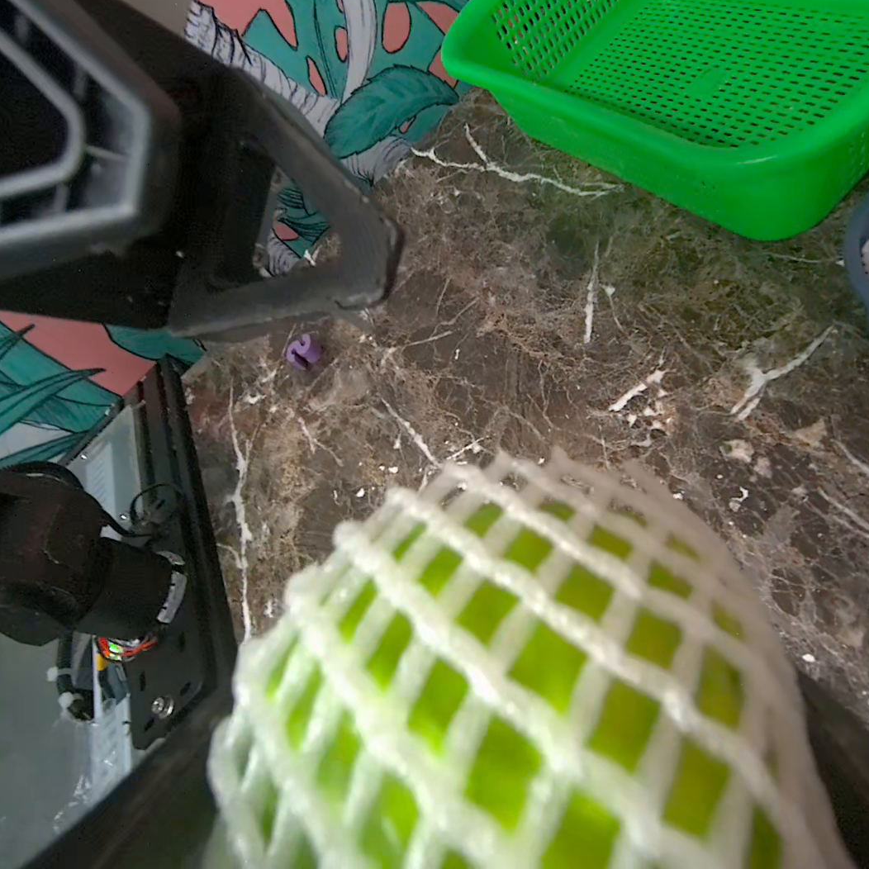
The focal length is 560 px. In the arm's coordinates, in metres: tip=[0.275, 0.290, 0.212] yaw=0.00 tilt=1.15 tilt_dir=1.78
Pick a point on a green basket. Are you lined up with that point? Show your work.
Green basket: pixel (579, 110)
Spot straight below the gripper: (703, 782)
Offset right in the image ≈ 0.007 m (measured parallel to the ground, though from here the point appears left of the landing spot)
Offset up in the image ≈ 0.313 m
Image right, in the arm's axes = (cos(yaw), sin(yaw)) = (cos(0.00), sin(0.00)) = (1.000, 0.000)
Image up, in the arm's axes = (-sin(yaw), cos(yaw)) = (0.000, 1.000)
Move = offset right · image right + offset up · image up = 0.007 · (1.000, 0.000) + 0.313 · (0.000, 1.000) = (0.007, 0.313) m
New position = tip + move = (0.275, 0.290) + (0.007, 0.313) = (0.282, 0.603) m
Distance to move = √(0.007² + 0.313²) = 0.313 m
Lined up (within 0.02 m)? 0.313 ≥ 0.02, so no
